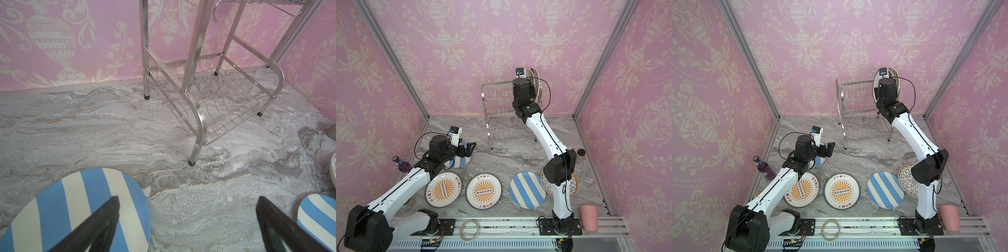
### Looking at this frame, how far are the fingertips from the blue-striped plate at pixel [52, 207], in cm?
27.5

